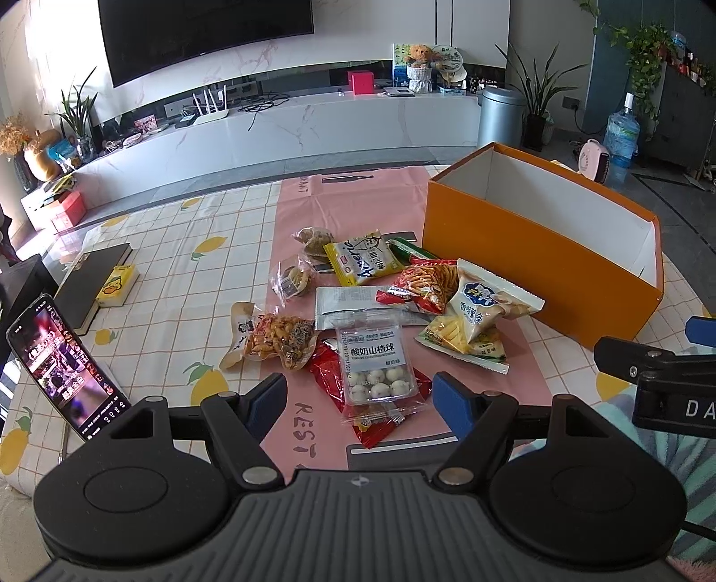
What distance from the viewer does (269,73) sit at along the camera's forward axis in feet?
5.144

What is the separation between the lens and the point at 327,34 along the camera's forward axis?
1.414 m

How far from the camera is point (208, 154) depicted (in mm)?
1595

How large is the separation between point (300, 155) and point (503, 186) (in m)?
1.460

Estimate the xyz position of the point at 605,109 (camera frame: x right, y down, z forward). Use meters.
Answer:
(1.941, -1.510, 1.769)

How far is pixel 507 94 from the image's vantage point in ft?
4.514

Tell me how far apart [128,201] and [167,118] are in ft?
1.868

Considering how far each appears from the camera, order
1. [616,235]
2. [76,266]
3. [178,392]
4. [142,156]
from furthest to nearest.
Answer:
[142,156] > [76,266] > [616,235] > [178,392]

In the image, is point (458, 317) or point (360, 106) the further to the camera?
point (360, 106)

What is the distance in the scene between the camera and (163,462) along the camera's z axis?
0.057m

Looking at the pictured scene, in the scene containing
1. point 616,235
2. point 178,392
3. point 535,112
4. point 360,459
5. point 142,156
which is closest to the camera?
point 360,459

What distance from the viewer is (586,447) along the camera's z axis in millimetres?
61

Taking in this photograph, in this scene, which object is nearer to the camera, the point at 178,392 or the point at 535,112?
the point at 178,392

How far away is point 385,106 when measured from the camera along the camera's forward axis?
1567 millimetres

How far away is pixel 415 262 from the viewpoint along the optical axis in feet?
1.378

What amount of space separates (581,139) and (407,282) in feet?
8.559

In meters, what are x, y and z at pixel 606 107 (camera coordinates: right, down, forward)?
(1.946, -1.519, 1.757)

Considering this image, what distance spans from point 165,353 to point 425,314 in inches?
12.35

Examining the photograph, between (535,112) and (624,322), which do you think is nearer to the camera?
(624,322)

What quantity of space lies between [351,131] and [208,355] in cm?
163.2

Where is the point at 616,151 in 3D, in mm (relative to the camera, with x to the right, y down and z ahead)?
(1881, -1089, 1721)

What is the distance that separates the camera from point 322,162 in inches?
65.08

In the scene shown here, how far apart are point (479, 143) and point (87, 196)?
246.3 centimetres
